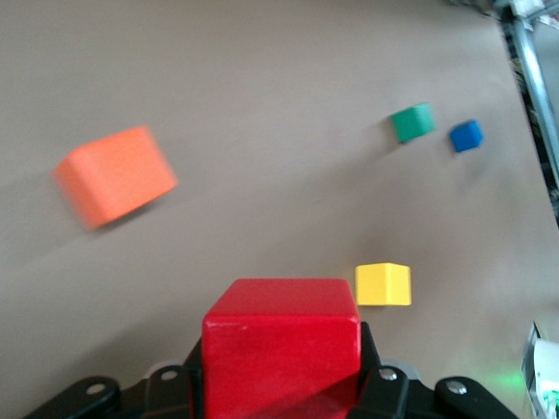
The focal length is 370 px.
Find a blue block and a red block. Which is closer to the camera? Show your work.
Blue block: pixel (465, 135), depth ~ 80.2 cm
Red block: pixel (281, 339), depth ~ 11.5 cm
Depths: 11.5 < 80.2
Answer: red block
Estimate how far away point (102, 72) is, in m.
0.301
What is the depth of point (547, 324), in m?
1.097
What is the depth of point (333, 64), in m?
0.546
